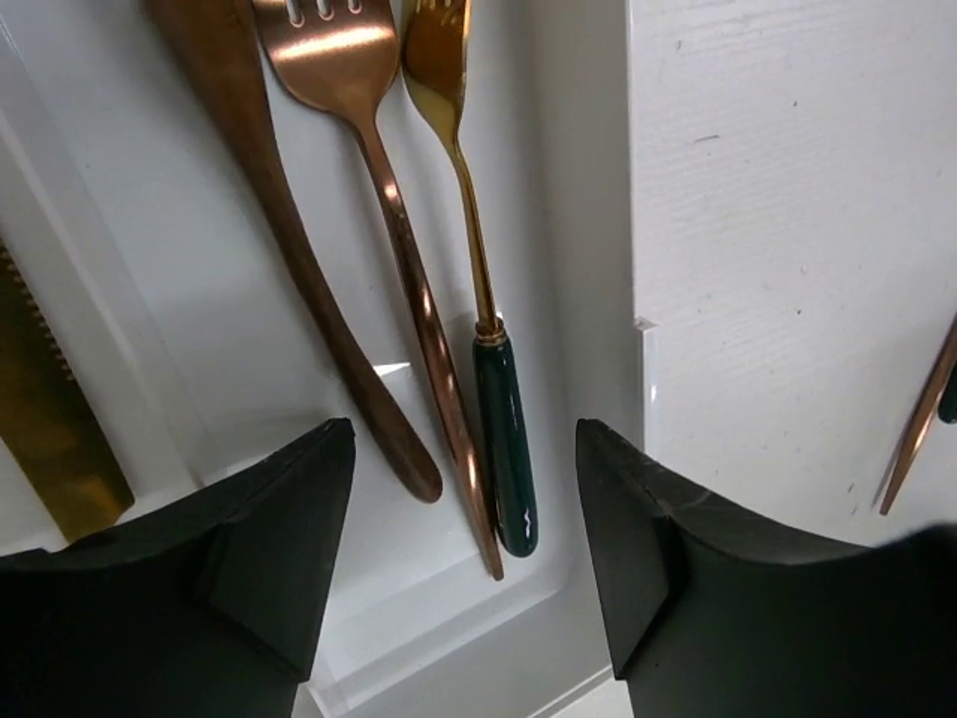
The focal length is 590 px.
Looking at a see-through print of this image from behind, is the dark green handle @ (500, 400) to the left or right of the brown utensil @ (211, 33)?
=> Left
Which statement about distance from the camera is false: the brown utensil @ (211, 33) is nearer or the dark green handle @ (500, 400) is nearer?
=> The dark green handle is nearer
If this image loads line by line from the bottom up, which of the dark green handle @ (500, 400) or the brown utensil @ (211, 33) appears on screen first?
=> The dark green handle
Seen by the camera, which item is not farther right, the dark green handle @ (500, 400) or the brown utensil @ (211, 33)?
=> The brown utensil
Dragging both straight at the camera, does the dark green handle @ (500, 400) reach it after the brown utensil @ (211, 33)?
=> Yes
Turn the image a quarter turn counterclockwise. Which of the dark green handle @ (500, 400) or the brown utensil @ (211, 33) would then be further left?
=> The brown utensil
